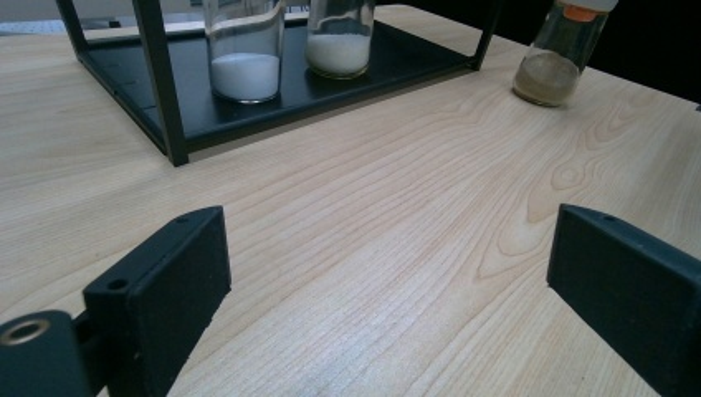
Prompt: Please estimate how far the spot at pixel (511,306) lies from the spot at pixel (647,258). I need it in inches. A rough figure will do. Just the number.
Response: 5

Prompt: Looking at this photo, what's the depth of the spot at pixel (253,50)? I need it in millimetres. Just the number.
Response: 264

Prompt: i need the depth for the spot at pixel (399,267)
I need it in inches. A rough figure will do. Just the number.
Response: 8

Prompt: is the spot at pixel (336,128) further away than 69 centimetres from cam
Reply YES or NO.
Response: NO

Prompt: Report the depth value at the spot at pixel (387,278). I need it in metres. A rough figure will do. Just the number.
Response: 0.18

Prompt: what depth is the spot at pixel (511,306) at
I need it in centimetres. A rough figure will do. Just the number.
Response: 18

